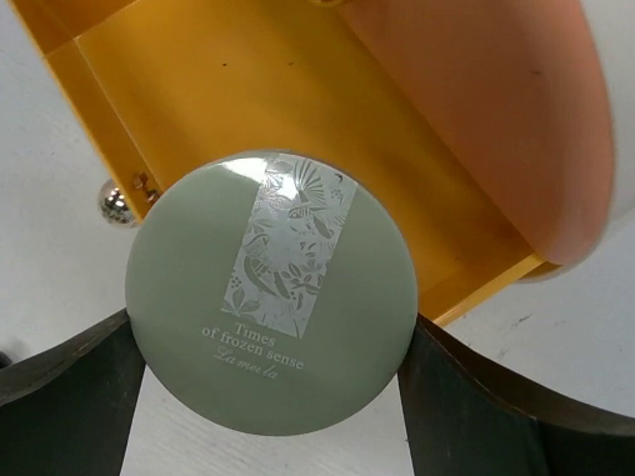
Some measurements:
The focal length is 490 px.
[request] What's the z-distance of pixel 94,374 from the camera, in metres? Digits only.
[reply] 0.103
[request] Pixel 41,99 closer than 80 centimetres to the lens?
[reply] yep
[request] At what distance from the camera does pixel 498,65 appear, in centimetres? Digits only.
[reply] 11.9
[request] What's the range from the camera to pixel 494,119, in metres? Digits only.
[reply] 0.133
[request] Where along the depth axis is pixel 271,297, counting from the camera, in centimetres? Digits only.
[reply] 12.2
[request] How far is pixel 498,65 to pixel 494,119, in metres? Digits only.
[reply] 0.017
